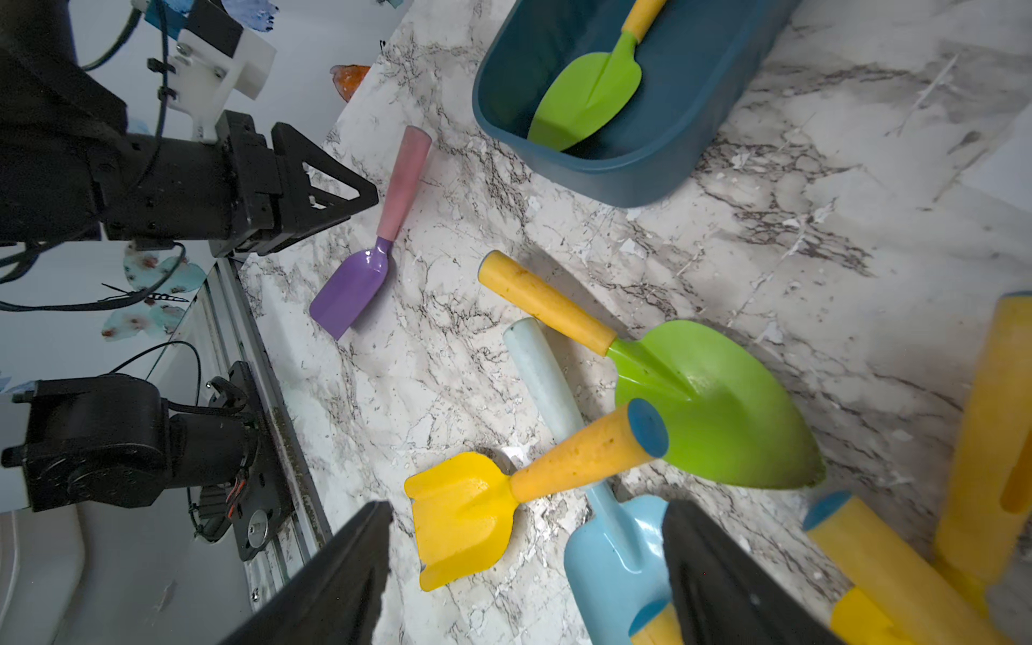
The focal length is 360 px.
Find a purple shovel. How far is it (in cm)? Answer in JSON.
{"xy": [356, 280], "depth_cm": 35.1}
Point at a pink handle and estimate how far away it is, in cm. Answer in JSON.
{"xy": [414, 151], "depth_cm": 33.4}
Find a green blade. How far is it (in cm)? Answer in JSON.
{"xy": [589, 92], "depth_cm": 27.2}
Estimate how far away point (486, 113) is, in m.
0.253
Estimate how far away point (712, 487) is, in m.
0.192
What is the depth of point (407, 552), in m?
0.270
